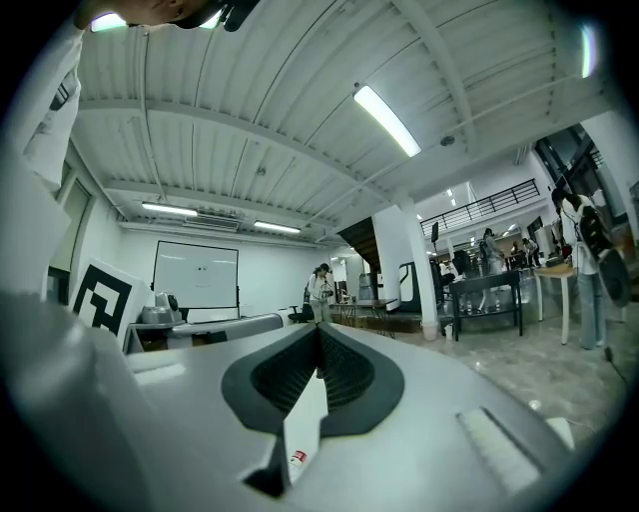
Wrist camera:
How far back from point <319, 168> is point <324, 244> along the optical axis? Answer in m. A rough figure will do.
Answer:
3.0 meters.
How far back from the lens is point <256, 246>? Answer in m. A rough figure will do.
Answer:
4.2 meters.
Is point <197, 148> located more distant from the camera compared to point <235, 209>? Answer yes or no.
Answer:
No.
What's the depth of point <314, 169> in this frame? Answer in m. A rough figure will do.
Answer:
2.3 meters.
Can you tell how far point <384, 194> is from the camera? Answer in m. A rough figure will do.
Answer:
2.9 meters.
